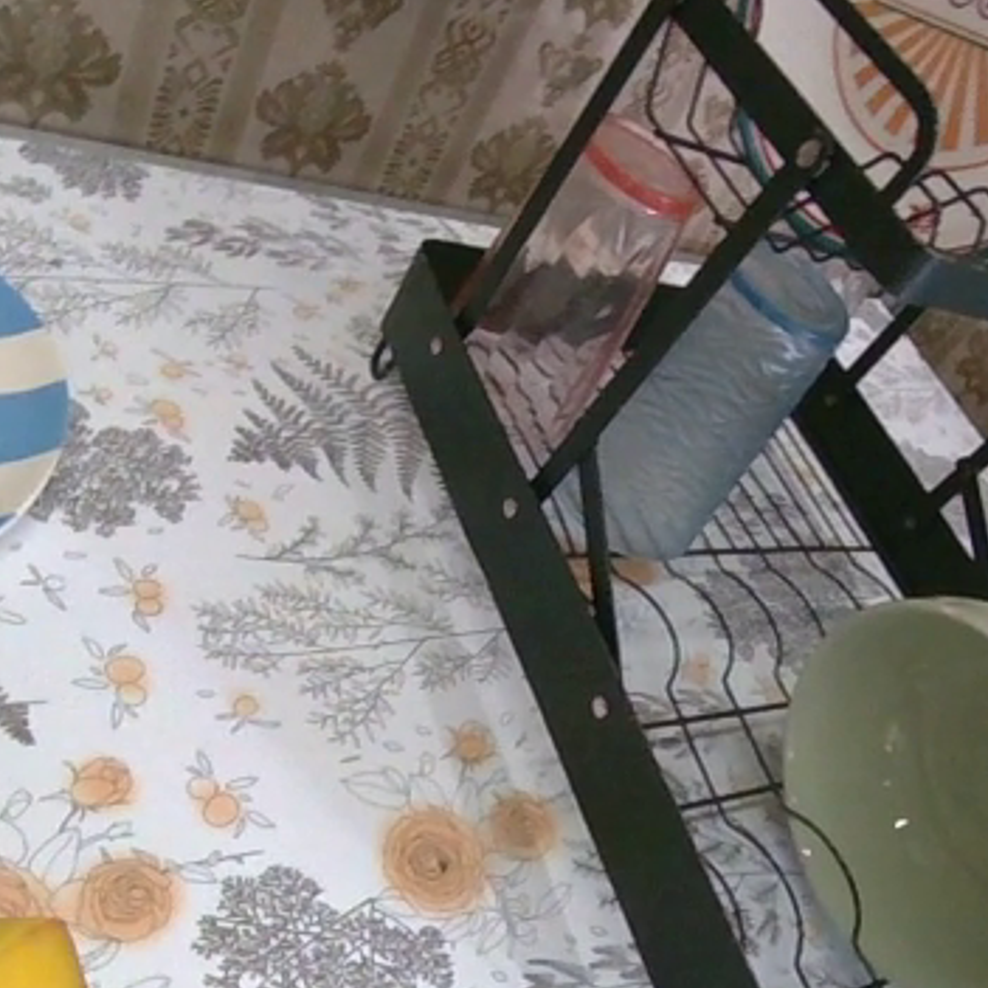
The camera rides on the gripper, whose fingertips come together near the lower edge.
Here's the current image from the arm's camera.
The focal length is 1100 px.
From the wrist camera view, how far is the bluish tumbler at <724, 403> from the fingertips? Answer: Approx. 389 mm
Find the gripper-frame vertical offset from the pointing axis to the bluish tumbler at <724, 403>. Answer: Down by 72 mm
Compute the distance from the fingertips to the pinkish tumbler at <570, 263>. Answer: Approx. 412 mm
